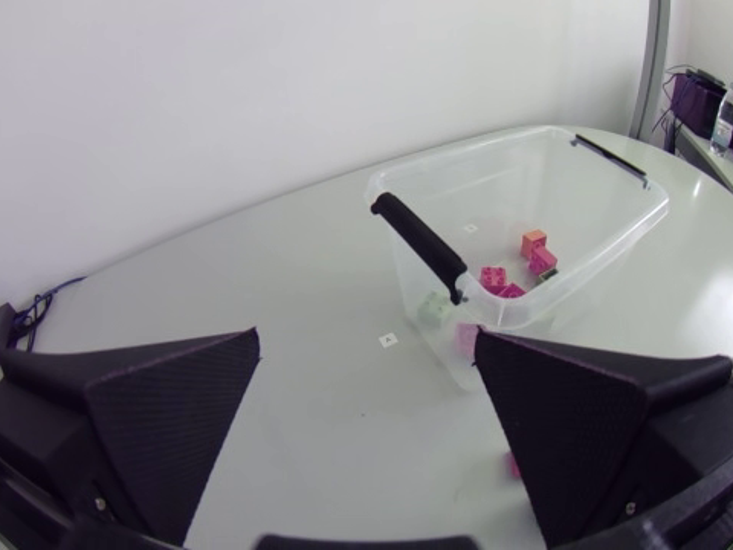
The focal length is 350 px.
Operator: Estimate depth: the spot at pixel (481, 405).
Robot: Approx. 12.7 inches
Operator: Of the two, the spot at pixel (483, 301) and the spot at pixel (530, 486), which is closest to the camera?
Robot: The spot at pixel (530, 486)
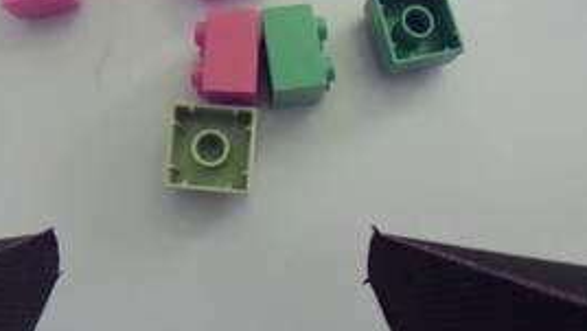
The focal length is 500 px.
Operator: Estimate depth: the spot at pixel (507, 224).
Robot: Approx. 8.0 inches
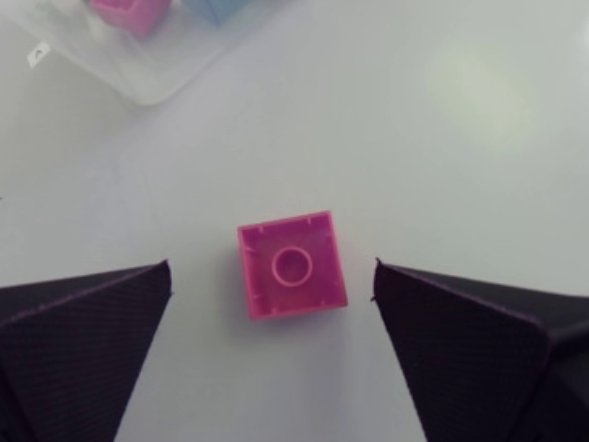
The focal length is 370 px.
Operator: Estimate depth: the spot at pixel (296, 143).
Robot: Approx. 5.8 inches
